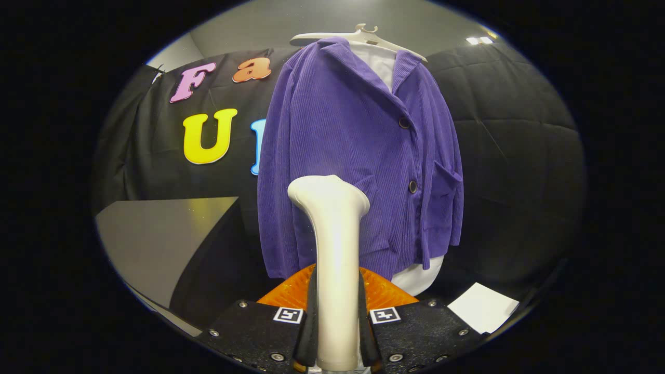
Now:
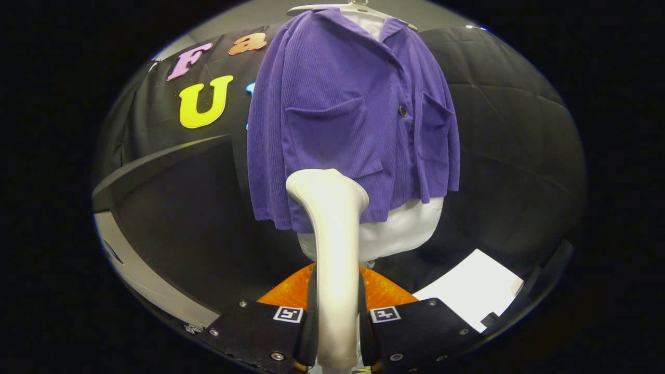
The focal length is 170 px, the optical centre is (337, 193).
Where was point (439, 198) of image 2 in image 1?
[440, 257]
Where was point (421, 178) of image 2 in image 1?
[424, 246]
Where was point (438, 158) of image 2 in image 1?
[441, 224]
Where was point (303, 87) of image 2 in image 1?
[313, 165]
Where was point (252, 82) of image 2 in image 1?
[257, 120]
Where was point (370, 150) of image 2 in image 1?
[378, 230]
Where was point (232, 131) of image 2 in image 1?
[238, 176]
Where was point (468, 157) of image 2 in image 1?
[470, 200]
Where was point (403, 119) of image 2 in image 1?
[412, 195]
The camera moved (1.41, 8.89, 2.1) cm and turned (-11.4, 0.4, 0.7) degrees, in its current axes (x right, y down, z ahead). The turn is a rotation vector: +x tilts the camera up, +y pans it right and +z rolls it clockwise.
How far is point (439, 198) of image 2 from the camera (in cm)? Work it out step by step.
In image 1: (440, 257)
Lens distortion: too large to triangulate
Estimated depth ≈ 32.7 cm
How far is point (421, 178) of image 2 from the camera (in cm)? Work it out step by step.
In image 1: (424, 246)
Lens distortion: too large to triangulate
Estimated depth ≈ 26.1 cm
